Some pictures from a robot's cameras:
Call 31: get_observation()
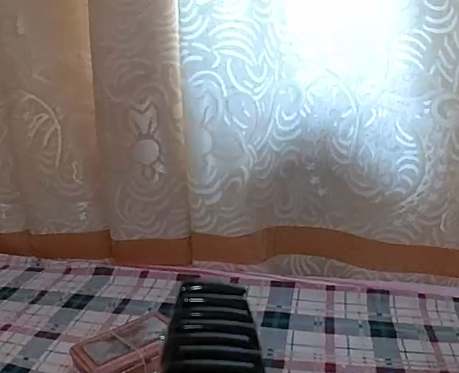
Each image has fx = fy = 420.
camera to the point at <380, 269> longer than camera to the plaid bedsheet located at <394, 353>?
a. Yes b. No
a

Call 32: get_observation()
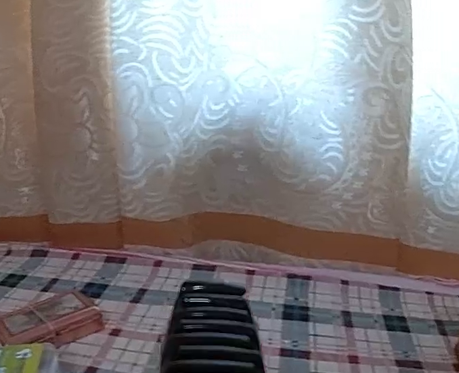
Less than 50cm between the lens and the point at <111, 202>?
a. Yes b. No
a

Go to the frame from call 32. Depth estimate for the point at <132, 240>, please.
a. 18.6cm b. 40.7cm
b

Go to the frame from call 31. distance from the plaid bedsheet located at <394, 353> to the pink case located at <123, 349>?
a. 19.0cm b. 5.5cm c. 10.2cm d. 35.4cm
a

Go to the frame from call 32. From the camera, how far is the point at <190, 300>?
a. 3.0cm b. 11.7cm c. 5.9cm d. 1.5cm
b

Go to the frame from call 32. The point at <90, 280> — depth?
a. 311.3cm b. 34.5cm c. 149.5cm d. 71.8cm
b

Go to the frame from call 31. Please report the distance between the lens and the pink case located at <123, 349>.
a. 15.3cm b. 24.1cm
b

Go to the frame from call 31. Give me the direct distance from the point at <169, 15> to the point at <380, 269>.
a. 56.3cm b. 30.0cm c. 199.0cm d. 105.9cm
b

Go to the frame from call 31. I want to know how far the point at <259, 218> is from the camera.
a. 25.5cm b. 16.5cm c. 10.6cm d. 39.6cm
d

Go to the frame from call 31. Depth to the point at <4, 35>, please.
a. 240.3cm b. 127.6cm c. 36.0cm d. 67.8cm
c

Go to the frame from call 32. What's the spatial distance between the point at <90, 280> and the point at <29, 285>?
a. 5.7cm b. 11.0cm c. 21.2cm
a

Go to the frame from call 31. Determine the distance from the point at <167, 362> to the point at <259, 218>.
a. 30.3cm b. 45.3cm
a

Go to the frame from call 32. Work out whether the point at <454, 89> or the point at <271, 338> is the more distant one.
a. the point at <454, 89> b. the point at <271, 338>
a

